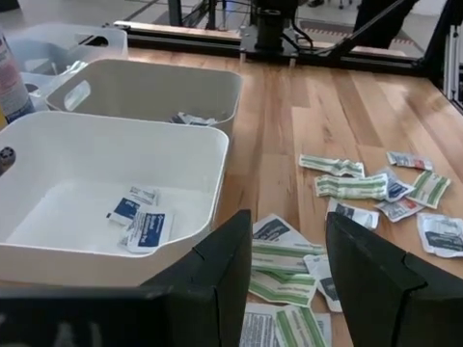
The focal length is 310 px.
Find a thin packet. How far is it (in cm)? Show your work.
Position in the image: (401, 159)
Endpoints: (388, 157), (431, 163)
Span in the image = √((431 - 388)² + (163 - 157)²) = 43 px
Physical span ≈ 5.9 cm
Depth = focal length × physical span / span in the image = 310 × 5.9 / 43 = 42.5 cm
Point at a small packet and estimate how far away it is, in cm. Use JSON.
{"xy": [442, 229], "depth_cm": 32.9}
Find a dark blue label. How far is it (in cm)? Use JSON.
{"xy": [154, 218], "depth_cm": 29.6}
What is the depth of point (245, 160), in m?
0.398
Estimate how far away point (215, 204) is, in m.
0.231
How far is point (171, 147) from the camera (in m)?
0.308
